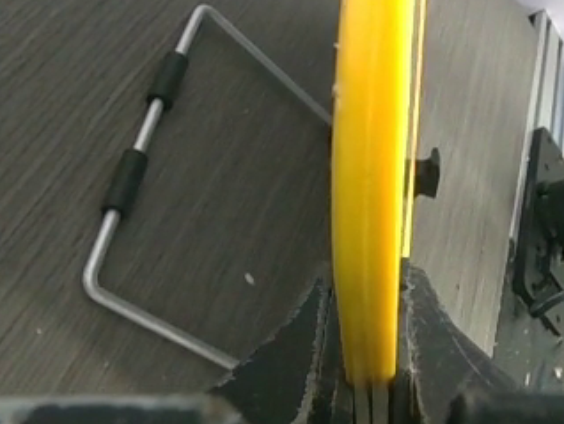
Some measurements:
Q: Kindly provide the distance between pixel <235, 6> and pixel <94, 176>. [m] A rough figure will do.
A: Best guess: 0.13 m.
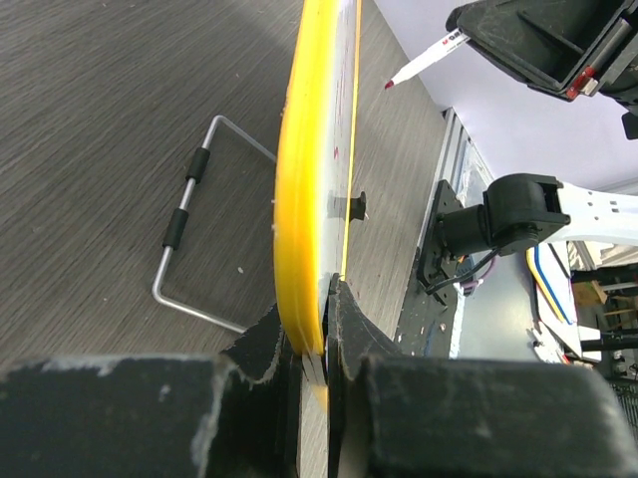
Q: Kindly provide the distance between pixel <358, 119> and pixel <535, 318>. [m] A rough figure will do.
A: Best guess: 0.59 m.
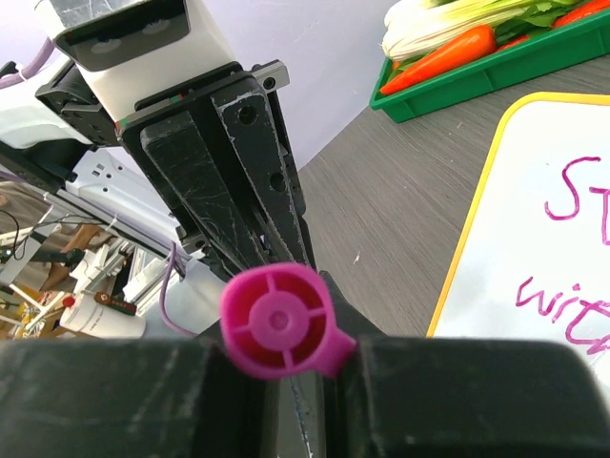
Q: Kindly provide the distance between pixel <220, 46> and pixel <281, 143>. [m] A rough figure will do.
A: Best guess: 0.05 m.
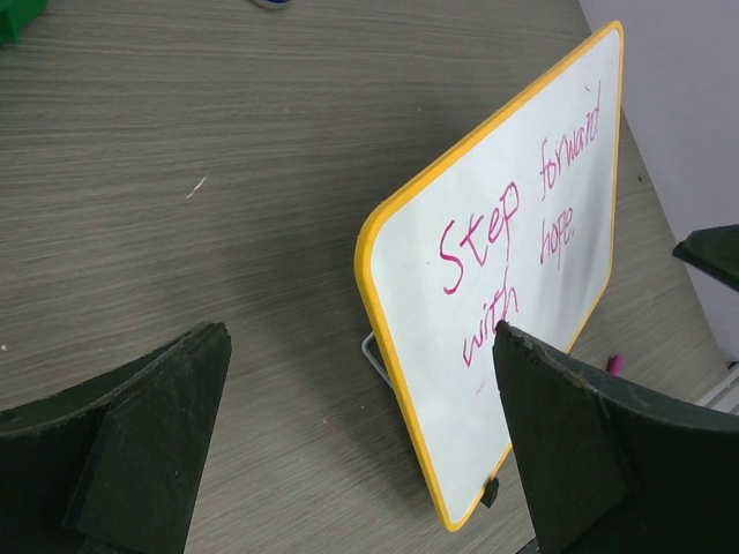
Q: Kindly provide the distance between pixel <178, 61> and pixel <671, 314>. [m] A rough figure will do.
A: Best guess: 0.67 m.
